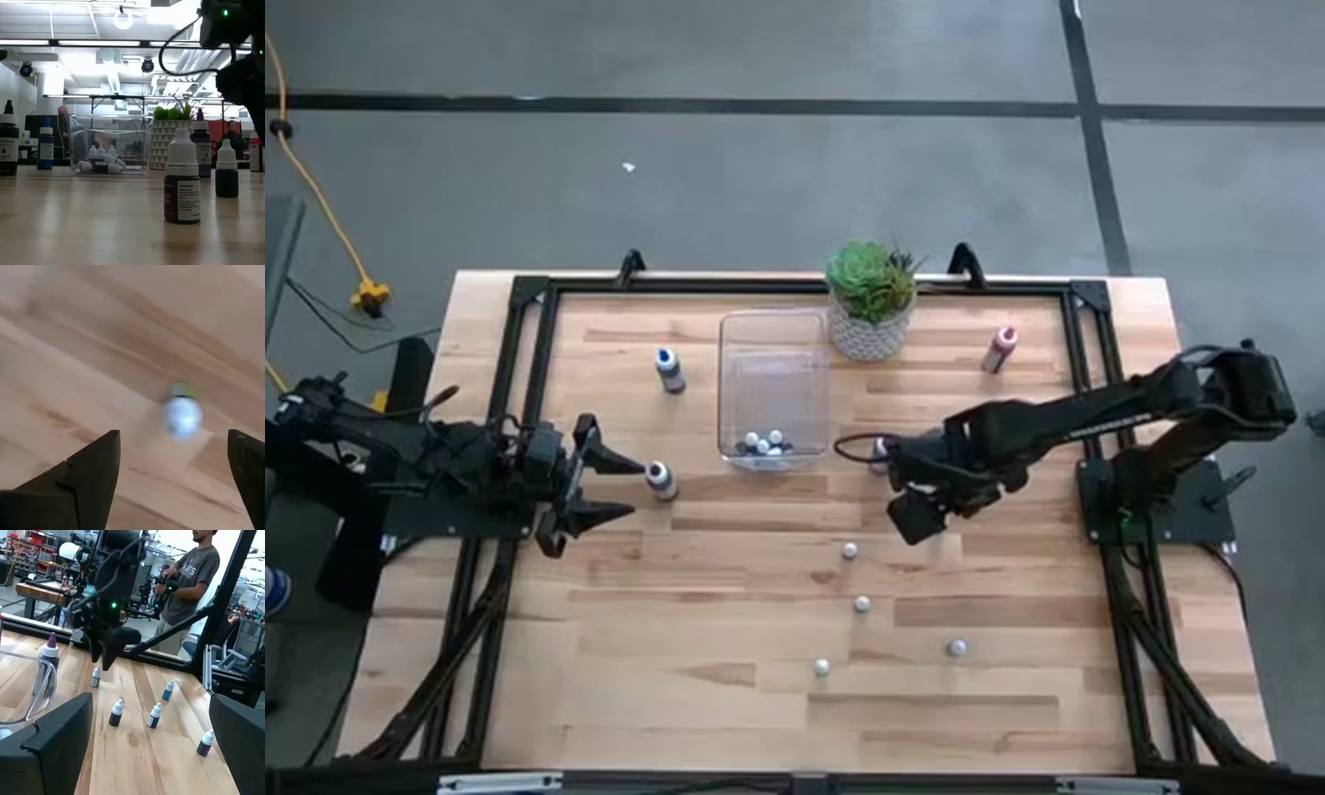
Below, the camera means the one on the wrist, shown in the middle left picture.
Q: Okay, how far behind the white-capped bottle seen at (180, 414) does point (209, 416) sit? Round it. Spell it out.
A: Three centimetres.
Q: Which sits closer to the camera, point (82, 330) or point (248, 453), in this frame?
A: Point (248, 453).
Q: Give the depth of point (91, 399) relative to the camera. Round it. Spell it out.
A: Sixteen centimetres.
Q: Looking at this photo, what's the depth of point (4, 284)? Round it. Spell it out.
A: Fifteen centimetres.
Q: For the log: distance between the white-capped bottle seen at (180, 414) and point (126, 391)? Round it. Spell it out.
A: Five centimetres.
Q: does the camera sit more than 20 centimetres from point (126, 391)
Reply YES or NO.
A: NO.
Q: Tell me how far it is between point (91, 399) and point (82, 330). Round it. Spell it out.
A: Four centimetres.
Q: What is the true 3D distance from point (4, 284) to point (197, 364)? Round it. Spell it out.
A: Twelve centimetres.
